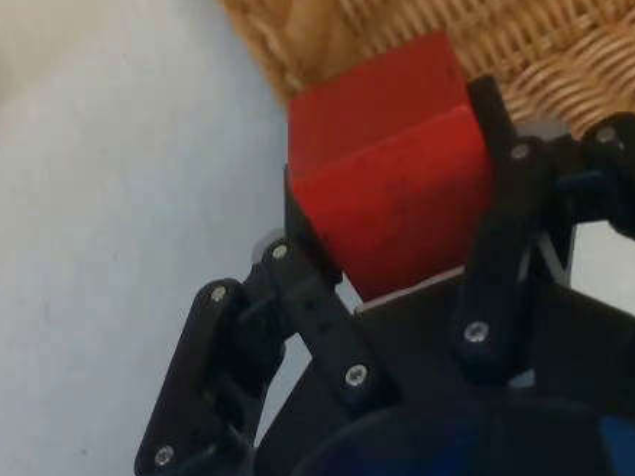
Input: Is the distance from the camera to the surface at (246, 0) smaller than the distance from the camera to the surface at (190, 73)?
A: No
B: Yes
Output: B
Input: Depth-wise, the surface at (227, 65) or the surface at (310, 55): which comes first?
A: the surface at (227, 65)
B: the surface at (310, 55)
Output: B
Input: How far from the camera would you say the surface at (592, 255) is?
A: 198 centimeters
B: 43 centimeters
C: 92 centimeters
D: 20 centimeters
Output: B
